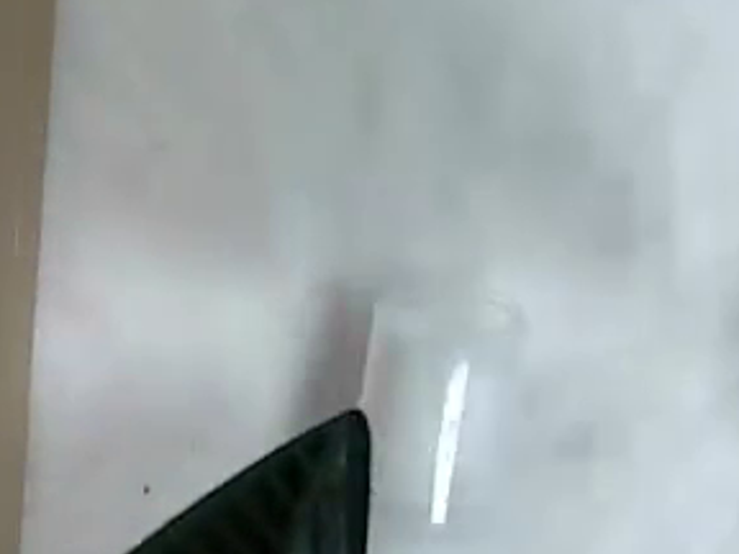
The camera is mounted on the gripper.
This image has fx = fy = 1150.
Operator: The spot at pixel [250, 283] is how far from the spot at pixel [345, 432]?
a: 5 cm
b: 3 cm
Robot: b
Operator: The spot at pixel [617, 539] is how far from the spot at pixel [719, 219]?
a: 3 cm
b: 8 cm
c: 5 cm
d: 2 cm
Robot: c
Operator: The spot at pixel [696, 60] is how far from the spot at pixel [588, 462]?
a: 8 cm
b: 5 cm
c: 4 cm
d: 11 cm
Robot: b
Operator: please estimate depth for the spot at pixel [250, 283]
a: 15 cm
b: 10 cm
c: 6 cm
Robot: a
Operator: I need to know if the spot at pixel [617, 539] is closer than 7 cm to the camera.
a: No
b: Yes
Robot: a
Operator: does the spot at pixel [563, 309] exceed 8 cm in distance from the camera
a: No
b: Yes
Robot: b
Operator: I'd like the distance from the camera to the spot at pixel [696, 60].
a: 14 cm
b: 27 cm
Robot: a
